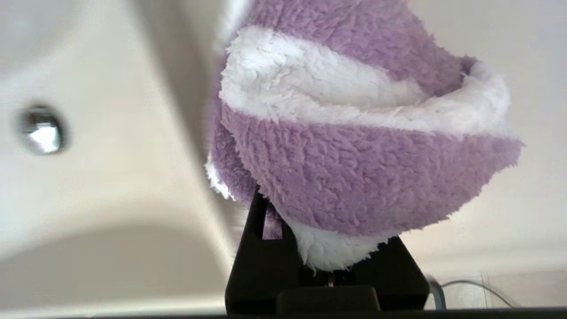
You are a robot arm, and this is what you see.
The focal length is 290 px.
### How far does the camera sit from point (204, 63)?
About 0.249 m.

